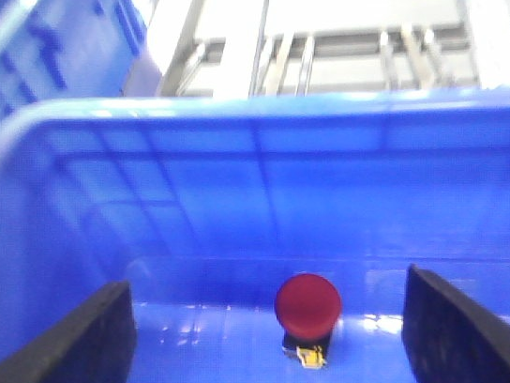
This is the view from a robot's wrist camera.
> What's the along-axis gap between the gripper tips and the crate located at (200, 201)? A rough figure will do.
7 inches
